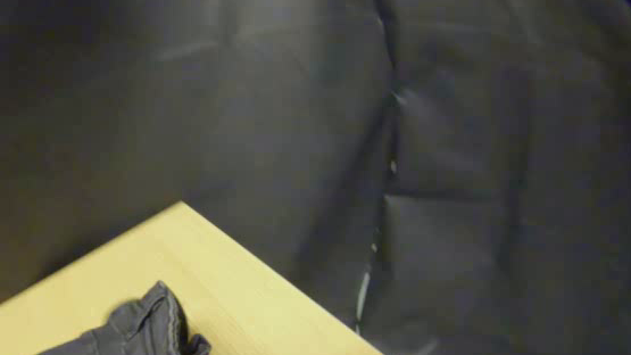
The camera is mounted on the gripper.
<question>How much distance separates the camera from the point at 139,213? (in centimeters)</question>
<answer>38.8 cm, roughly.</answer>
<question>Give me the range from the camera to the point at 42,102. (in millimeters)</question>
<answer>That's 274 mm.</answer>
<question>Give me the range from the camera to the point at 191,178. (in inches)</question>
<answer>I'd say 16.2 in.</answer>
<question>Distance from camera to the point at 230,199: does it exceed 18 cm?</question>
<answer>yes</answer>
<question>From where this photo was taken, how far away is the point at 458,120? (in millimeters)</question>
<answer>It's roughly 569 mm from the lens.</answer>
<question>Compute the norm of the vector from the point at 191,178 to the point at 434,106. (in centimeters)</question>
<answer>Straight line: 40.3 cm.</answer>
